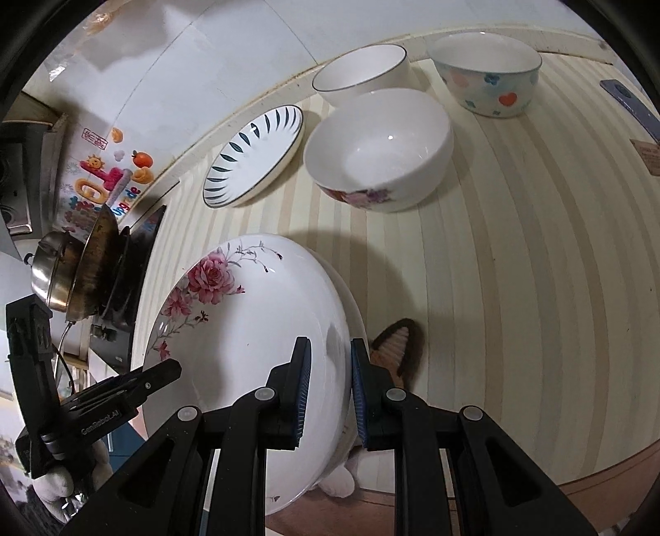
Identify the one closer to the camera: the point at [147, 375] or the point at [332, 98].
point at [147, 375]
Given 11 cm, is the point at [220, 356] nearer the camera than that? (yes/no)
no
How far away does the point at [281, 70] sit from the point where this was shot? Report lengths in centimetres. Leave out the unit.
29
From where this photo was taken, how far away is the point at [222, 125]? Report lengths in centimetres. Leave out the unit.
37
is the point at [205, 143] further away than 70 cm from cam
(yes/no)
no
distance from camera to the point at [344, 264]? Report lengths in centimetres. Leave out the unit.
20
